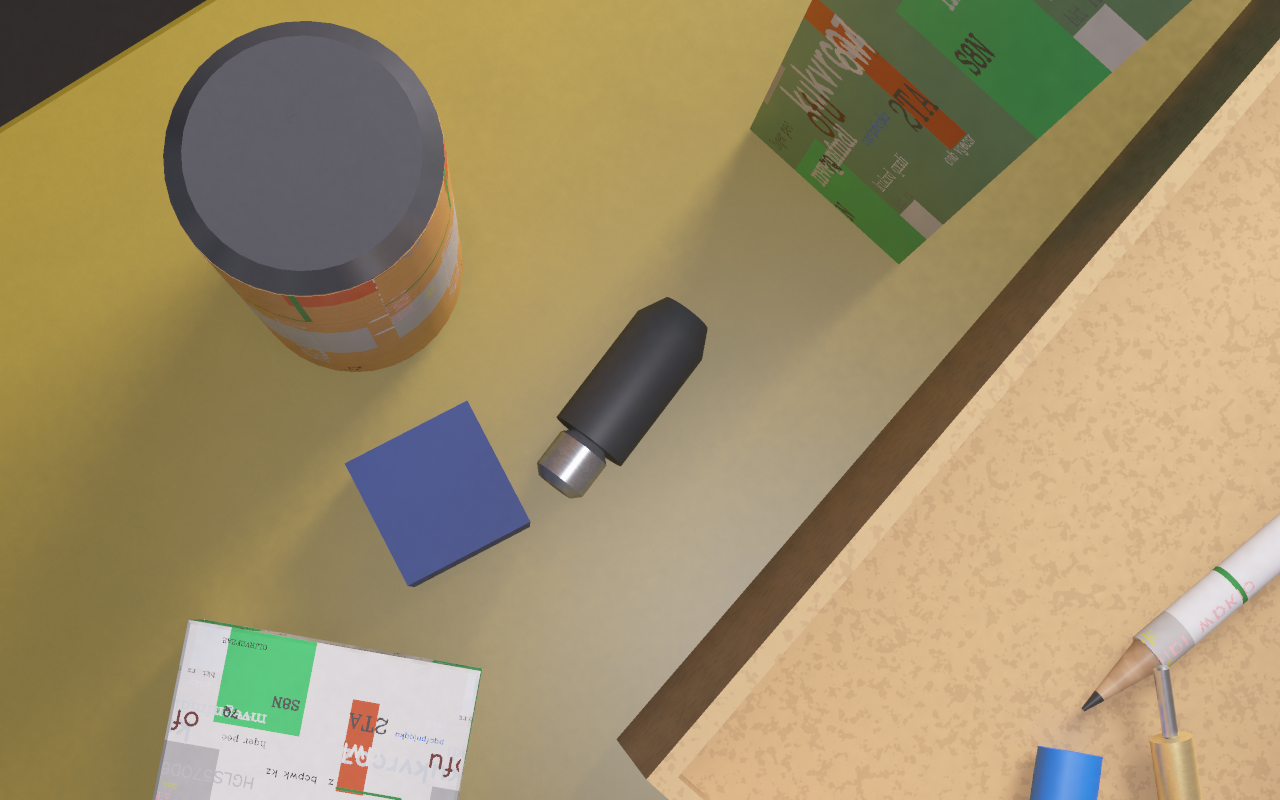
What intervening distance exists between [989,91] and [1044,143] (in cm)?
15.3

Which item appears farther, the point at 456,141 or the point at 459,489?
the point at 456,141

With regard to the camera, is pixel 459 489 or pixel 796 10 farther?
pixel 796 10

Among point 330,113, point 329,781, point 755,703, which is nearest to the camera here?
point 330,113

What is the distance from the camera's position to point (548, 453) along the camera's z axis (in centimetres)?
50.1

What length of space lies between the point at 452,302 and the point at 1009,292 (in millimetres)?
137

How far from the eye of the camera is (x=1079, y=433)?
0.52 meters

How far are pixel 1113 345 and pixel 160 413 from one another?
0.24 meters

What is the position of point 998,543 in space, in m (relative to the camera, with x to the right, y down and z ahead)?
(0.090, 0.036, 0.516)

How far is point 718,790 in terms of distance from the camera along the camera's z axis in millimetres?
506

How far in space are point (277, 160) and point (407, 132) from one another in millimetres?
25

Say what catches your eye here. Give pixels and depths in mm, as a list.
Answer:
- block [438,494]: 480 mm
- plug [624,395]: 497 mm

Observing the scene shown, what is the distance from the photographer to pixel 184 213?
383 millimetres

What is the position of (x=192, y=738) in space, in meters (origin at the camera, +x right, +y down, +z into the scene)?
(-0.104, 0.079, 0.476)

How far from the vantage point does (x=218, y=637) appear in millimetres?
479

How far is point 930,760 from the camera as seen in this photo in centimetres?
51.0

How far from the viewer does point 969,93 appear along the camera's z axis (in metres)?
0.39

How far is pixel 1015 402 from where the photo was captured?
52.0cm
